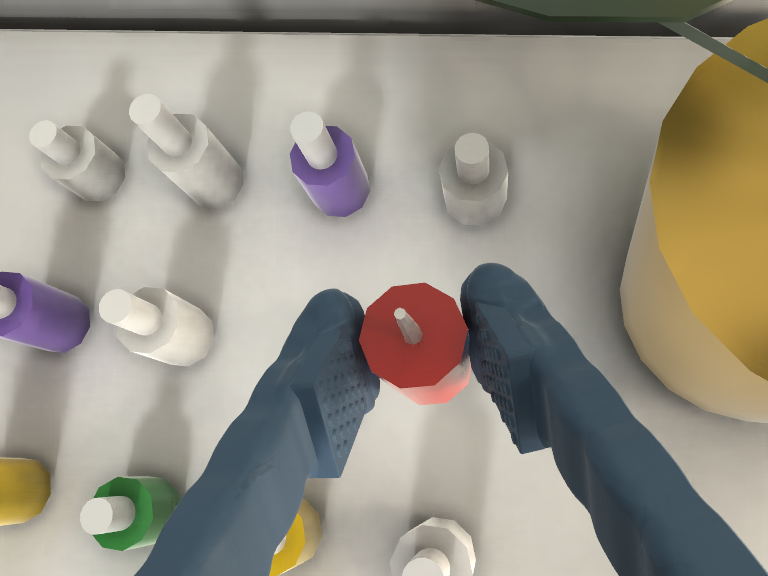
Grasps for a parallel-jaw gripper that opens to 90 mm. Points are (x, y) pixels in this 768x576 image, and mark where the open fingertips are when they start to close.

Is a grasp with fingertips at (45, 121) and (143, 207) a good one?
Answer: Yes

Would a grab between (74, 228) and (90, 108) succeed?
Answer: Yes

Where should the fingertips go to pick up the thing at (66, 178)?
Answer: [[53, 209], [123, 126]]

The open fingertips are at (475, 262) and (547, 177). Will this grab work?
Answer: No

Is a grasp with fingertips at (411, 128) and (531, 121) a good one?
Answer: No

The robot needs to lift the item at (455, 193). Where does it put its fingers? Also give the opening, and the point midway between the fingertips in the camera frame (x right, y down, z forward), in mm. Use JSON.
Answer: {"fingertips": [[413, 192], [537, 181]], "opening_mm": 48, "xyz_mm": [36, -40, 264]}

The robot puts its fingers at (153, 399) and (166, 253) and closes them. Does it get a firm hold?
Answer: Yes

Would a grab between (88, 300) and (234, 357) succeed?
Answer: Yes

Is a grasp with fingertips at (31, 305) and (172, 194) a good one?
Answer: No

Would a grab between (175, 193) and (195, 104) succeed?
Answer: Yes

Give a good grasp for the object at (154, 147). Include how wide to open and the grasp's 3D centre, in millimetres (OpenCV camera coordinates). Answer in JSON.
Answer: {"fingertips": [[139, 190], [228, 109]], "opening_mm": 48, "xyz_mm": [-79, -55, 266]}

